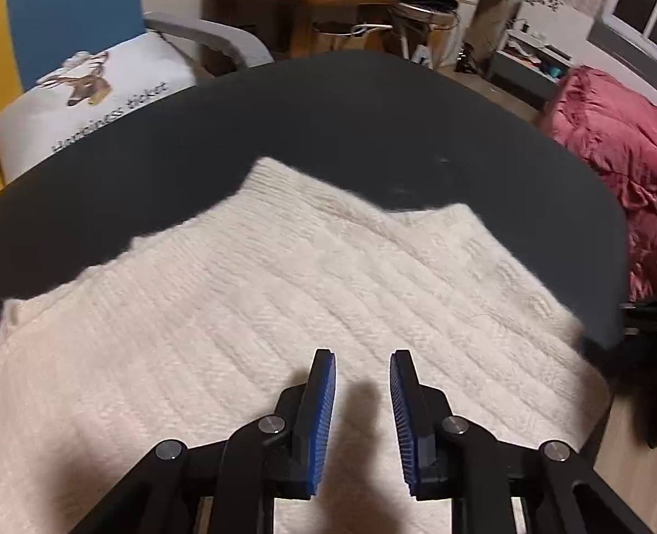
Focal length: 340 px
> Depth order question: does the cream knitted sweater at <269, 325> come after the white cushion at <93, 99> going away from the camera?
No
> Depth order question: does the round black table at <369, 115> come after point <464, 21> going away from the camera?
No
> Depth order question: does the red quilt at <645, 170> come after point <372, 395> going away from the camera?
Yes
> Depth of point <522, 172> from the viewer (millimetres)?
319 millimetres
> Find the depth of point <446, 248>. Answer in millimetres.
221 millimetres
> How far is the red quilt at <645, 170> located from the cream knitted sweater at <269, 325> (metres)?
0.850 metres
